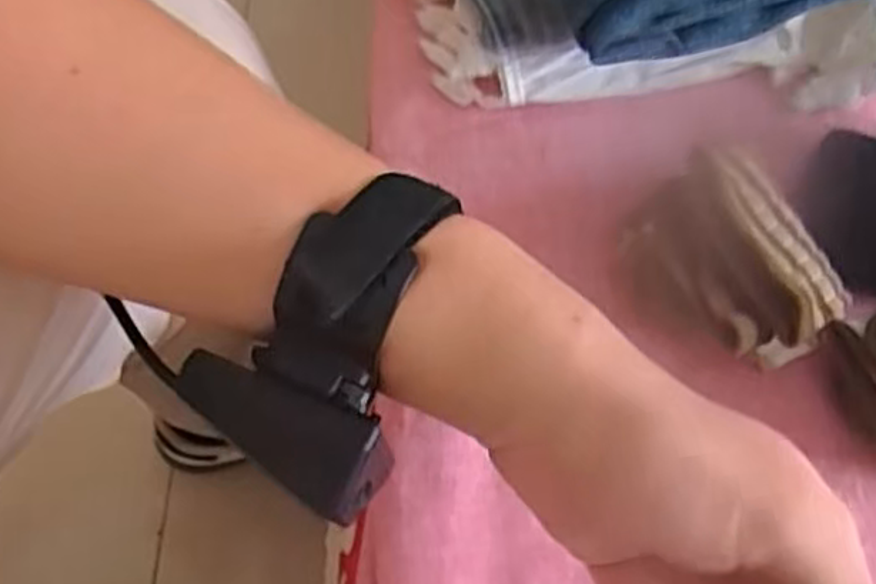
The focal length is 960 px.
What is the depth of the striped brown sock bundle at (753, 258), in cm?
39.4
